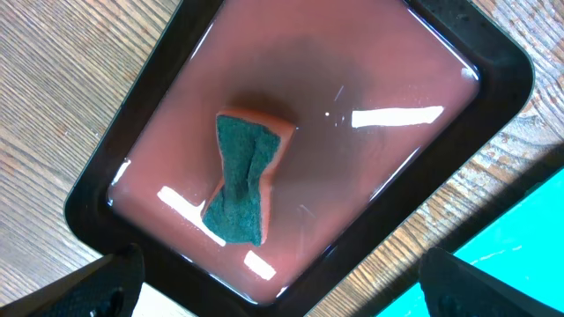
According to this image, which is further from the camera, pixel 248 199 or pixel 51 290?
pixel 248 199

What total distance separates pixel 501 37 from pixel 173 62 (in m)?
0.194

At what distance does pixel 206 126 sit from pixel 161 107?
0.035 meters

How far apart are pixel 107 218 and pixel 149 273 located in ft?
0.186

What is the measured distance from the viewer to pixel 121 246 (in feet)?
0.721

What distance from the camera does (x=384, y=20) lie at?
0.185 m

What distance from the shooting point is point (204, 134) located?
21.5 centimetres

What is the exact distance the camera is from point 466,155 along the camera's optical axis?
17.3 cm

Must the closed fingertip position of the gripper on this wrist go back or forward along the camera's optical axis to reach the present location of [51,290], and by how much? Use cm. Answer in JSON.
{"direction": "back", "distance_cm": 3.3}

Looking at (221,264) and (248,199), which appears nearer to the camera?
(248,199)

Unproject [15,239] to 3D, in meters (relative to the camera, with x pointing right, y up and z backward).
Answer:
(-0.245, -0.073, -0.260)

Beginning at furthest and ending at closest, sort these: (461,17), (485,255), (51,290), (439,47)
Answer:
1. (485,255)
2. (439,47)
3. (461,17)
4. (51,290)

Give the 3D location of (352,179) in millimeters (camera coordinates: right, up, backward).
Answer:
(53, -15, -218)

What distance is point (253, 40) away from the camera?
7.63 inches

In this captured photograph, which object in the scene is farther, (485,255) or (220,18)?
(485,255)

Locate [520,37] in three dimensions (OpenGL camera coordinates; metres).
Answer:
(0.155, 0.080, -0.185)

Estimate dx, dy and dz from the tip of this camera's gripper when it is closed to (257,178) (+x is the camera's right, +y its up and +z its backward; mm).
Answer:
(-17, 21, -103)

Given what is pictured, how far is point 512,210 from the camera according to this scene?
0.700 feet

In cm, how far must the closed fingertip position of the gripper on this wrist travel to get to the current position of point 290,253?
15.2

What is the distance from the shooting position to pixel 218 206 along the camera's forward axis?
20.3cm

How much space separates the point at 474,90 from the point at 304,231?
0.522 ft

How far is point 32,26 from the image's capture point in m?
0.205

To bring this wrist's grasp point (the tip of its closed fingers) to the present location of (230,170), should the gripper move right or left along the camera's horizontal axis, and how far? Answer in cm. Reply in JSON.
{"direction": "left", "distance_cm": 3.5}

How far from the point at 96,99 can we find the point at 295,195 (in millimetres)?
170

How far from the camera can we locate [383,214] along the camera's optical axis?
0.675 ft

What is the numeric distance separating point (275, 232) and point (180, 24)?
16.4 centimetres

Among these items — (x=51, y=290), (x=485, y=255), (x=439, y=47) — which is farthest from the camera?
(x=485, y=255)
